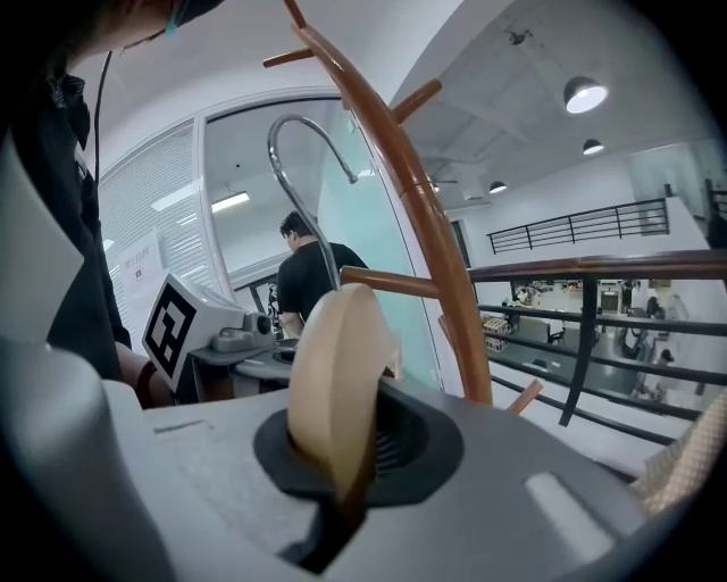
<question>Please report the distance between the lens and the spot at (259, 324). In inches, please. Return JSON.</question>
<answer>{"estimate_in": 6.0}</answer>
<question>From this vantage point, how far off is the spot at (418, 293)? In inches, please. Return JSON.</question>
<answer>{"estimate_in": 6.0}</answer>
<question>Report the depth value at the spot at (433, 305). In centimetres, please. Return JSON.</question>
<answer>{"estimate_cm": 97.5}</answer>
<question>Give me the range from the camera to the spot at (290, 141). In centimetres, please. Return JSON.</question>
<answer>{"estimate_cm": 204.8}</answer>
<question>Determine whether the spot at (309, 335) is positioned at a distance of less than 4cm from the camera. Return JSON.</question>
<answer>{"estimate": false}</answer>
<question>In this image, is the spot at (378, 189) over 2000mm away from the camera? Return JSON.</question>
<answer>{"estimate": false}</answer>
